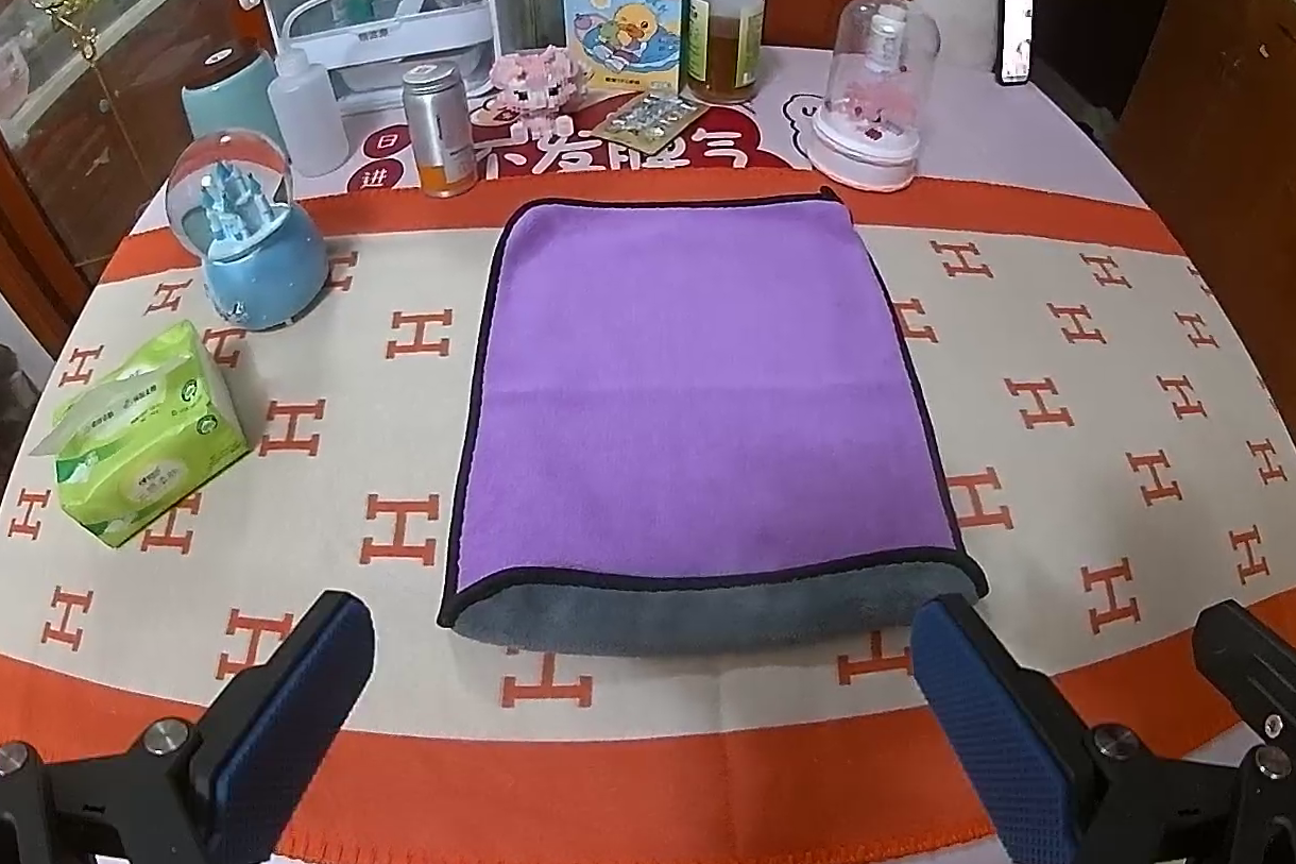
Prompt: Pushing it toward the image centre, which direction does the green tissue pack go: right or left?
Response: right

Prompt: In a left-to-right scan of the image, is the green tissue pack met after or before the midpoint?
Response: before

